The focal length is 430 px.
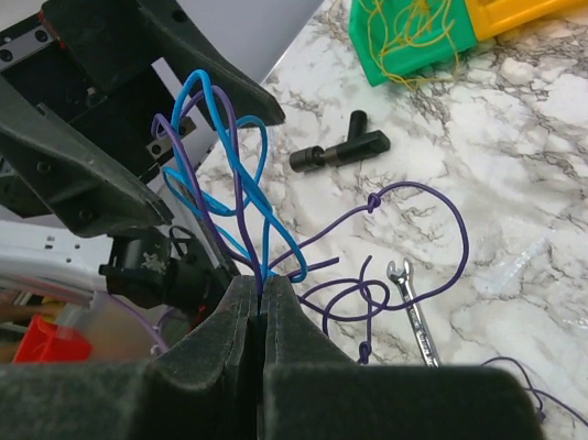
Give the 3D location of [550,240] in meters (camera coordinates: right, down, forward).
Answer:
(0.201, 0.016, 0.341)

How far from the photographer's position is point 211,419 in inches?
1.93

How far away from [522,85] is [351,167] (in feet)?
0.63

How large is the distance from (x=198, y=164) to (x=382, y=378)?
78.7cm

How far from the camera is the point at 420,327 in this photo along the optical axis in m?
0.38

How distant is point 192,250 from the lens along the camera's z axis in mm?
646

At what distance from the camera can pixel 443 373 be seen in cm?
3.3

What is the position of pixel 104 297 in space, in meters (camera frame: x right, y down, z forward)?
(-0.359, 0.147, 0.803)

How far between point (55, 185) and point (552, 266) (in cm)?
34.2

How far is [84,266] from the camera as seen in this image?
1.561ft

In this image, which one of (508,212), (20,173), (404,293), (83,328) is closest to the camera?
(20,173)

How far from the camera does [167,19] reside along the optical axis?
0.718 ft

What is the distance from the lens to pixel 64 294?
2.684ft

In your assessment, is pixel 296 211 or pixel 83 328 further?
pixel 83 328

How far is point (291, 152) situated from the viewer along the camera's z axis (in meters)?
0.60

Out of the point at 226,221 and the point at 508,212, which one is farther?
the point at 226,221

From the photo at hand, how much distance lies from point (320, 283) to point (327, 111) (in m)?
0.24

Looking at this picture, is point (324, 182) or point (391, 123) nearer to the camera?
point (391, 123)

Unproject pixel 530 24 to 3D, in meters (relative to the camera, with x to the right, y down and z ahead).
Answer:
(0.232, -0.192, 0.429)

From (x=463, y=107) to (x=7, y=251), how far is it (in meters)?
0.50

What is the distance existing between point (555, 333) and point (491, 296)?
0.173ft

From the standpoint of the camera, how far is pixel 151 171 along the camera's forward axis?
246mm

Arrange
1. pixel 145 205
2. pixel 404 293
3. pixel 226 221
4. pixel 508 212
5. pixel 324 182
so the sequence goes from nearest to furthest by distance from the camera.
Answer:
pixel 145 205
pixel 508 212
pixel 404 293
pixel 324 182
pixel 226 221
